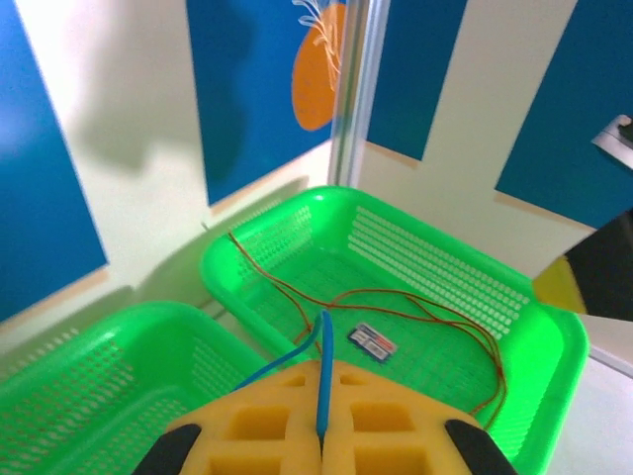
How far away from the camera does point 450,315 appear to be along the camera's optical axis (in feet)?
1.66

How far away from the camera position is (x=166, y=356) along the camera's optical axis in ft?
1.26

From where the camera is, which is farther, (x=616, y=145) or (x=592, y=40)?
(x=592, y=40)

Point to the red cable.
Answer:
(415, 302)

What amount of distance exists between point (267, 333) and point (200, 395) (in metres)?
0.11

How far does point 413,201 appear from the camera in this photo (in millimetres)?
624

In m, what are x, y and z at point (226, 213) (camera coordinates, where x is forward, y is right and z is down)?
(0.482, -0.112, -0.029)

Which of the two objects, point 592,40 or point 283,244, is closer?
point 592,40

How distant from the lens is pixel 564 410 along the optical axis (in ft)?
1.06

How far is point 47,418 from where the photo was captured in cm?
32.6

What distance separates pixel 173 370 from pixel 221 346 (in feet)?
0.27

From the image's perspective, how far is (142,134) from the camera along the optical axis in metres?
0.34

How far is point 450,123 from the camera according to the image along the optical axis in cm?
53.0

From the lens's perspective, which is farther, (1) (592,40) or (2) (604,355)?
(2) (604,355)

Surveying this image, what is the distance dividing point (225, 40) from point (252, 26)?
0.129 feet

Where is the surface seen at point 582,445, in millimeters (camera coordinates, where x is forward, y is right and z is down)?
(399, 274, 216)

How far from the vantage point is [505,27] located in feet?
1.45

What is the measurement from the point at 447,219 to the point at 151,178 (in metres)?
0.43

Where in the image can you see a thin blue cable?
(323,371)
